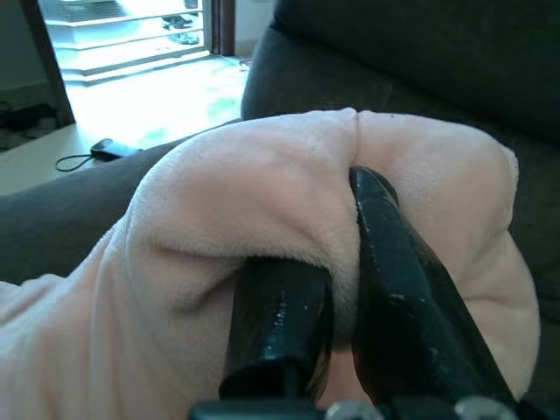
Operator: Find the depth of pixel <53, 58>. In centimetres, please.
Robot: Roughly 100.0 cm
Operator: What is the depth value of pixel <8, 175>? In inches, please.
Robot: Roughly 34.4 in
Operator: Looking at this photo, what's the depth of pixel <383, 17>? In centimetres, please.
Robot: Roughly 45.0 cm
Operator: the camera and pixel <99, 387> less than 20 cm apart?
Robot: Yes
